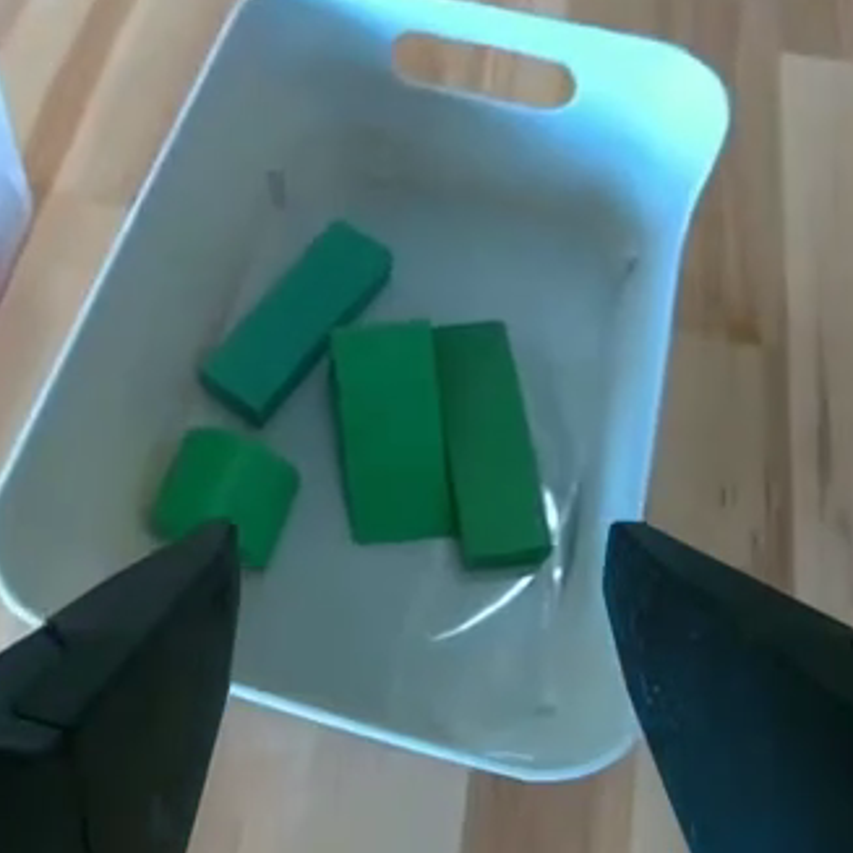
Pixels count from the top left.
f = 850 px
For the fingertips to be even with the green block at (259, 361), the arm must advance 15.6 cm.
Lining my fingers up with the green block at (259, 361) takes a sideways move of 4.2 cm to the left.
